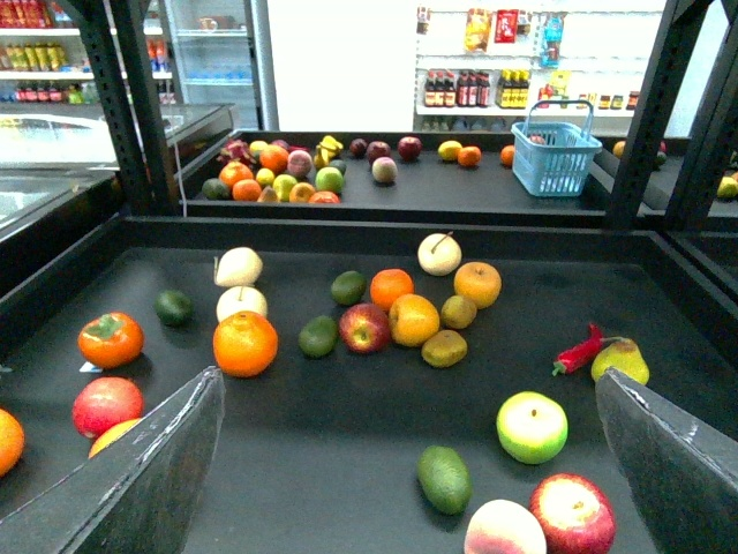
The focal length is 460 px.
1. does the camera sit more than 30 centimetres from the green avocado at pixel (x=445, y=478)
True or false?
true
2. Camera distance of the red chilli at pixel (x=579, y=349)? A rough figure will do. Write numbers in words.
seventy-one centimetres
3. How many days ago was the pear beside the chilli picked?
The photo can't show that.
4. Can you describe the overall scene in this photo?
Assorted fruits and vegetables are scattered across a dark display surface in what looks like a shop, with two gripper fingers reaching in from the lower corners. Behind it, more produce sits on a second dark surface, and shelves of bottles and packages line the background.
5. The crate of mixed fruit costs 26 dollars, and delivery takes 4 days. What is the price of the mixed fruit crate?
26 dollars
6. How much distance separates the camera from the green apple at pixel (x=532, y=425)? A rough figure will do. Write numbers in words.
fifty-four centimetres
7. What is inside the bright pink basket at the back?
The basket is light blue, not pink; something reddish is partly visible in it.
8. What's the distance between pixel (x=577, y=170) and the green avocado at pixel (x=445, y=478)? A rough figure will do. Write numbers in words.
one hundred eleven centimetres
